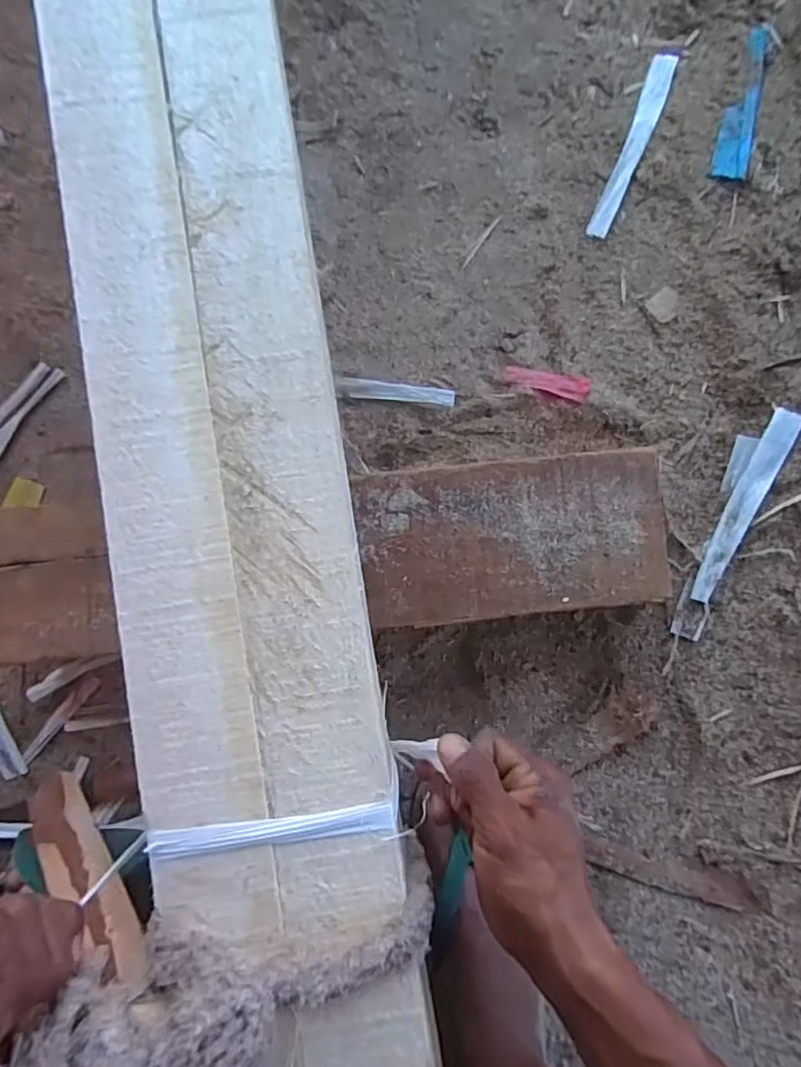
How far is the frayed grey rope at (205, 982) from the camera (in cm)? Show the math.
Edges: (18, 1036), (419, 963)
Physical size ≈ 19.0 cm
Size in the image = √((419 − 18)² + (1036 − 963)²) = 408 px
Focal length ≈ 600 px
Distance = focal length × physical size / size in the image = 600 × 19.0 / 408 = 27.9 cm
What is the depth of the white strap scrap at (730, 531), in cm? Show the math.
Edges: (783, 408), (670, 633)
Physical size ≈ 22.0 cm
Size in the image = √((783 − 670)² + (633 − 408)²) = 252 px
Distance = focal length × physical size / size in the image = 600 × 22.0 / 252 = 52.4 cm
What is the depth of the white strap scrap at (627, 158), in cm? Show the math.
Edges: (669, 54), (597, 239)
Physical size ≈ 18.3 cm
Size in the image = √((669 − 597)² + (239 − 54)²) = 199 px
Distance = focal length × physical size / size in the image = 600 × 18.3 / 199 = 55.2 cm
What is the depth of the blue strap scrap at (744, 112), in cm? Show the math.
Edges: (758, 26), (726, 180)
Physical size ≈ 14.2 cm
Size in the image = √((758 − 726)² + (180 − 26)²) = 157 px
Distance = focal length × physical size / size in the image = 600 × 14.2 / 157 = 54.3 cm
